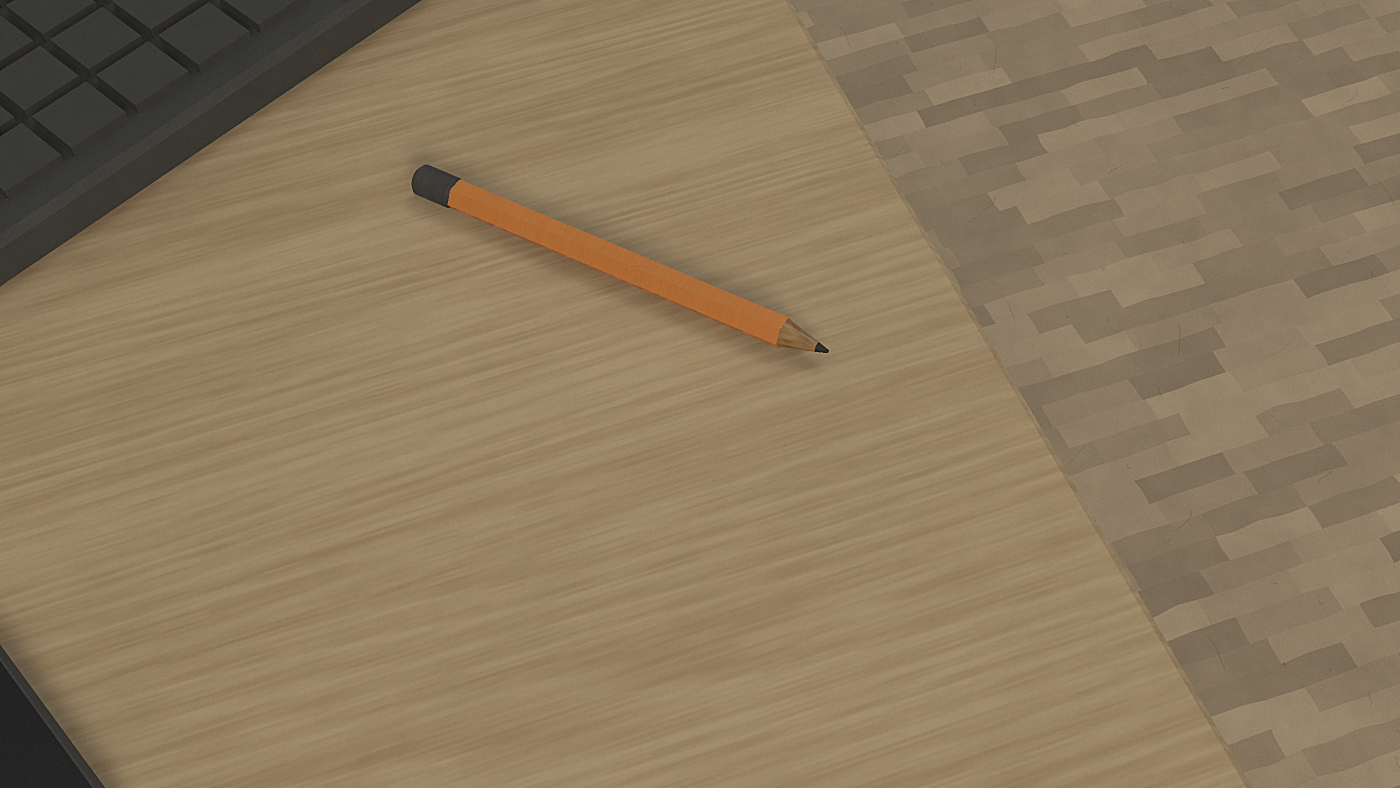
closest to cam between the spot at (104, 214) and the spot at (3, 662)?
The spot at (3, 662)

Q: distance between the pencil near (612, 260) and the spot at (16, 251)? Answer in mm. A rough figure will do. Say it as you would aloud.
One hundred thirty-nine millimetres

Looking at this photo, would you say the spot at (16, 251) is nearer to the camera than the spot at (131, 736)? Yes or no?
No

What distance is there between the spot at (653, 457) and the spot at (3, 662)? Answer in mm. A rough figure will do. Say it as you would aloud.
One hundred forty millimetres

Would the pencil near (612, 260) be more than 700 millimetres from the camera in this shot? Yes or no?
No

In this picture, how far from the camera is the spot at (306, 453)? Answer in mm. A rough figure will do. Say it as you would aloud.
Four hundred sixty-four millimetres

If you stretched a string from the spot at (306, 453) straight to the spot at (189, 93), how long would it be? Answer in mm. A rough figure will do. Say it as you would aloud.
One hundred seven millimetres

